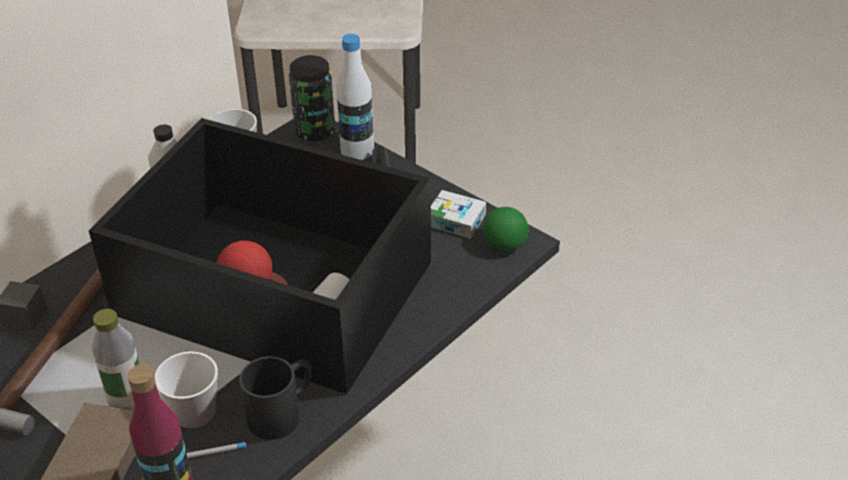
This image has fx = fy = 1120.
How far into the scene is the box at <457, 214>, counting from the camera?
(A) 332 cm
(B) 183 cm
(C) 602 cm
(D) 101 cm
=> B
In this photo, does the spot at pixel <5, 416> lie less than 70 cm from the point the shot was taken from?
(A) No
(B) Yes
=> A
What distance separates the bottle at <354, 102> from the camera?
(A) 192 cm
(B) 124 cm
(C) 81 cm
(D) 52 cm
=> A
Work out whether the ball at <505, 229> or the mug at <276, 408> is the more distant one.
(A) the mug
(B) the ball
=> B
What's the camera depth reading for the spot at pixel <133, 300>?
(A) 166 cm
(B) 258 cm
(C) 107 cm
(D) 69 cm
=> A
What margin of depth does the spot at pixel <282, 99> have over the spot at pixel <523, 404>?
(A) 39 cm
(B) 81 cm
=> B
Work out which of the spot at pixel <806, 62> and the spot at pixel <405, 301> is closer to the camera.
(A) the spot at pixel <806, 62>
(B) the spot at pixel <405, 301>
=> B
Would you say the spot at pixel <46, 387> sits under 70 cm away from the camera?
(A) No
(B) Yes
=> A
